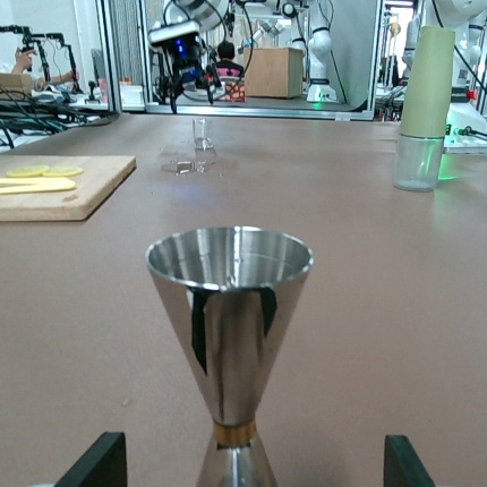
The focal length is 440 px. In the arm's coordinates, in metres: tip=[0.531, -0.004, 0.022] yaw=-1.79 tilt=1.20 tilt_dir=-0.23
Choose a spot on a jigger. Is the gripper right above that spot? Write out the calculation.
Jigger: pixel (233, 325)
Spot straight below the gripper: (257, 443)
Offset right in the image: about -0.004 m
Offset up in the image: about -0.023 m (measured parallel to the ground, though from here the point appears above the landing spot)
Image right, in the arm's axes = (cos(yaw), sin(yaw)) = (cos(-1.79), sin(-1.79)) = (-0.217, -0.976)
Image up, in the arm's axes = (-sin(yaw), cos(yaw)) = (0.976, -0.217)
Move = offset right * image right + offset up * image up = -0.004 * (-0.217, -0.976) + (-0.023) * (0.976, -0.217) = (-0.022, 0.009) m
Goal = tip + move = (0.531, -0.004) + (-0.022, 0.009) = (0.509, 0.005) m
Distance to move = sqrt((-0.022)^2 + 0.009^2) = 0.024 m
Lined up (within 0.02 m)? 0.024 >= 0.02, so no
